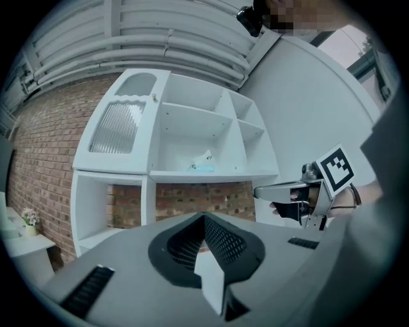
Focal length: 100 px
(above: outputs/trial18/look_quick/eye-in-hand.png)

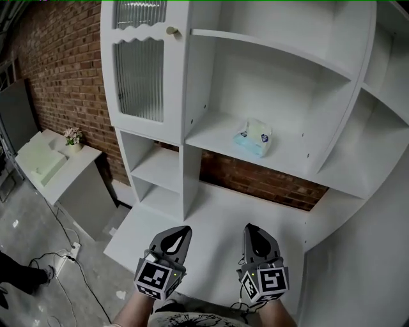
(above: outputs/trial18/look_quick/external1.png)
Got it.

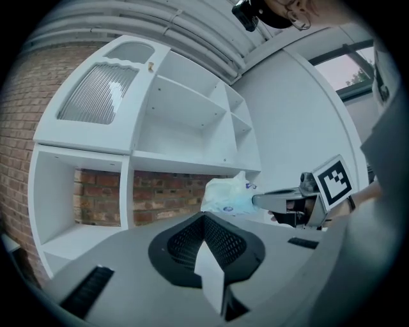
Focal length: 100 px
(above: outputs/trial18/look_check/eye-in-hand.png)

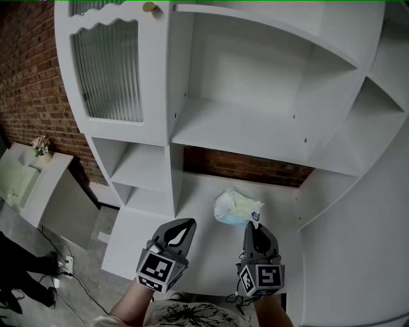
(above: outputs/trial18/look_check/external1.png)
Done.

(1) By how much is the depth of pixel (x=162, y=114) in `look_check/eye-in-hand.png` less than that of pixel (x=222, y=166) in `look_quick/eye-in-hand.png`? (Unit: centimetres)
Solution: 11.9 cm
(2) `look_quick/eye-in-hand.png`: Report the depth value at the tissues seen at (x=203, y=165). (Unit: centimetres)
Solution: 38.3 cm
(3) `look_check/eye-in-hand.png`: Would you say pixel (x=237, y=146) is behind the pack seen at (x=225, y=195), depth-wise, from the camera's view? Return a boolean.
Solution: True
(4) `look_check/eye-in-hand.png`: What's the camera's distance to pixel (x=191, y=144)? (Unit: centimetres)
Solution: 58.6 cm
